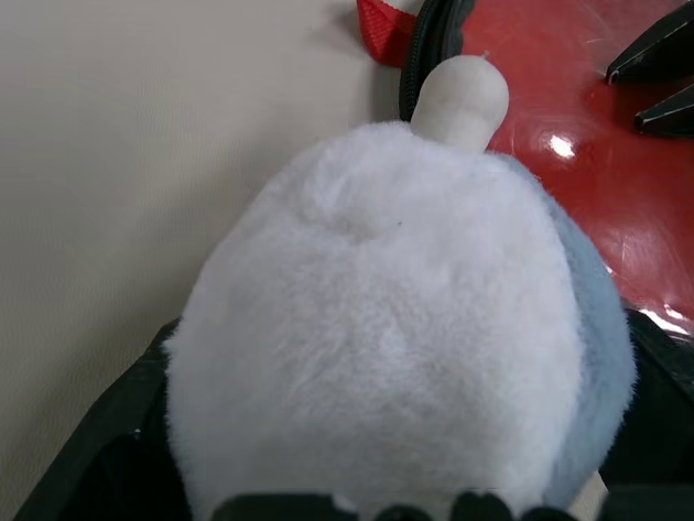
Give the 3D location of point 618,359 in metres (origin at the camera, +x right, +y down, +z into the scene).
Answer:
(0.039, 0.014, 0.062)

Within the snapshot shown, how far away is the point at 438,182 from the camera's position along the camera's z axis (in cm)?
6.2

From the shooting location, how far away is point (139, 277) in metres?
0.10

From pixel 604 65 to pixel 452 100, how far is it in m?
0.10

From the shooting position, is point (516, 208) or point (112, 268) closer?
point (516, 208)

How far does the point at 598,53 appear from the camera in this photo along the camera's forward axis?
0.15 m

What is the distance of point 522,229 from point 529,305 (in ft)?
0.04

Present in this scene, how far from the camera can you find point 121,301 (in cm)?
9.7

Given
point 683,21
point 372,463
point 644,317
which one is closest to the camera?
point 372,463

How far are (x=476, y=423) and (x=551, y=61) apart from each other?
0.441 ft

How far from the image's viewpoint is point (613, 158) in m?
0.13

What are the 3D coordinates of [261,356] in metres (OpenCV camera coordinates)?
(-0.011, 0.012, 0.055)

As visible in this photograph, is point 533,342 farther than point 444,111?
No

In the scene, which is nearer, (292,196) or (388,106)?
(292,196)

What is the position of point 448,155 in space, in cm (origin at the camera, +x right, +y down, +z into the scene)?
(1.5, -1.6, 6.5)

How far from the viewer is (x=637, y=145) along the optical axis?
0.13 metres

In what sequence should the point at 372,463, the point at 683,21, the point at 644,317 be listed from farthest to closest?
the point at 683,21, the point at 644,317, the point at 372,463

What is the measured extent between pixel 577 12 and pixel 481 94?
10.7cm

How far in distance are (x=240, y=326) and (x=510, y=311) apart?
3.5cm

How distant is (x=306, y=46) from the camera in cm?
12.7

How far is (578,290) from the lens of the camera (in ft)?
0.20

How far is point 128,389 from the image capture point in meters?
0.07

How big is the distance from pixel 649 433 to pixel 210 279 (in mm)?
70
